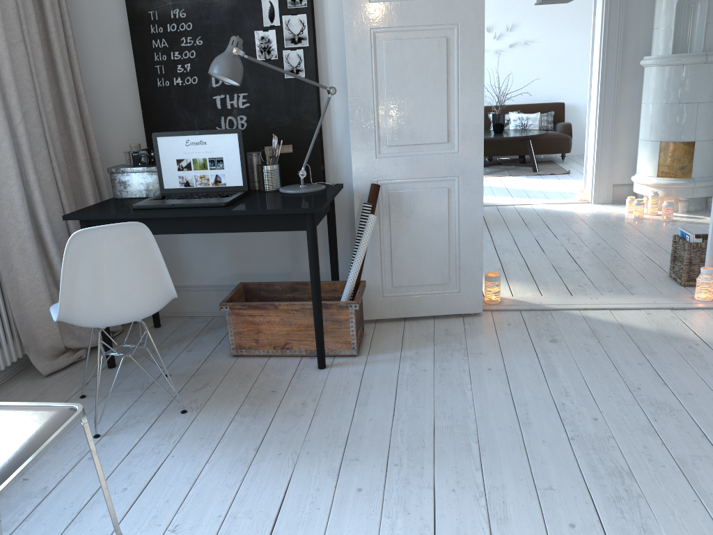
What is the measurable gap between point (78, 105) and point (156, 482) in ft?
6.83

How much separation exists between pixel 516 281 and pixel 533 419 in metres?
1.69

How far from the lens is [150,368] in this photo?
295cm

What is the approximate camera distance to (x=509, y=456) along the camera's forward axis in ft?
6.90

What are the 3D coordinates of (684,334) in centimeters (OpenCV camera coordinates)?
(159, 27, 299)

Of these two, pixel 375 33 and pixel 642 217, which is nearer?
pixel 375 33

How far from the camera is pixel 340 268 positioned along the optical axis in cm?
346

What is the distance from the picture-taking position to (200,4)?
306cm

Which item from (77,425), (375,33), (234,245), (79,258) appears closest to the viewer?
(79,258)

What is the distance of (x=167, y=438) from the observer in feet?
7.66

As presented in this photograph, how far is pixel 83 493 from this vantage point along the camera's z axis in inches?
80.0

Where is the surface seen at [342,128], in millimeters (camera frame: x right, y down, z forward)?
(-74, -784, 3221)

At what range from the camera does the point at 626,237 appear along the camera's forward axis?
15.8 ft

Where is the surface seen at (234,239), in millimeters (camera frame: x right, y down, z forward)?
(-684, -223, 3477)

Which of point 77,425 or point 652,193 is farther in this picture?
point 652,193

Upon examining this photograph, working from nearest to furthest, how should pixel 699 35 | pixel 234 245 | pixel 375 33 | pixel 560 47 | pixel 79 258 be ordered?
1. pixel 79 258
2. pixel 375 33
3. pixel 234 245
4. pixel 699 35
5. pixel 560 47

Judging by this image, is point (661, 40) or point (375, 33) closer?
point (375, 33)

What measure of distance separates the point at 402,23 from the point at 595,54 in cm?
369

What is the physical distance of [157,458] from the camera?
7.25ft

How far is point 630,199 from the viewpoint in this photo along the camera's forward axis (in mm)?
5549

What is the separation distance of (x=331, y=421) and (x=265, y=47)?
1878 mm

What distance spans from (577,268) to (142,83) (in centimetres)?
289

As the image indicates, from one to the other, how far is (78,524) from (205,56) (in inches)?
89.0
